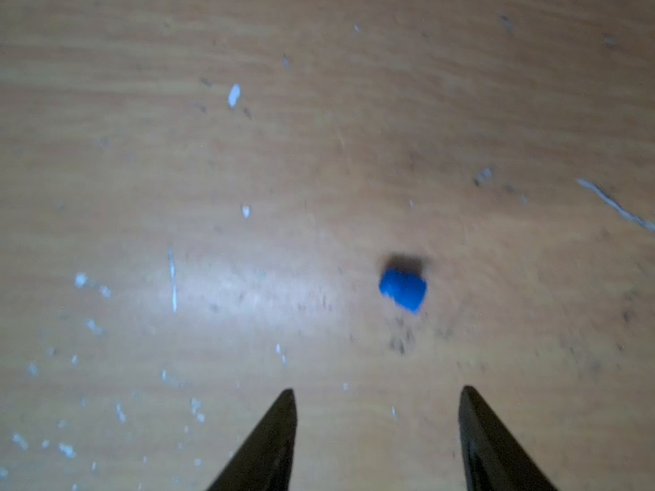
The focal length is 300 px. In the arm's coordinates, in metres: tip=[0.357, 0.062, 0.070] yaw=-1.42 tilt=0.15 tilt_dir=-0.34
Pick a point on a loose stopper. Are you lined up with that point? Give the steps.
Loose stopper: at (402, 288)
Where the gripper would land: (364, 299)
Error right in the image ≈ 0.018 m
Error up in the image ≈ 0.010 m
Image right, in the arm's axes = (cos(yaw), sin(yaw)) = (cos(-1.42), sin(-1.42)) = (0.150, -0.989)
Image up, in the arm's axes = (-sin(yaw), cos(yaw)) = (0.989, 0.150)
Move = error right * image right + error up * image up = 0.018 * (0.150, -0.989) + 0.010 * (0.989, 0.150) = (0.013, -0.016) m
New position = tip + move = (0.357, 0.062) + (0.013, -0.016) = (0.370, 0.046) m
Length of the move = sqrt(0.013^2 + (-0.016)^2) = 0.021 m
Lined up (within 0.02 m)? 0.021 >= 0.02, so no
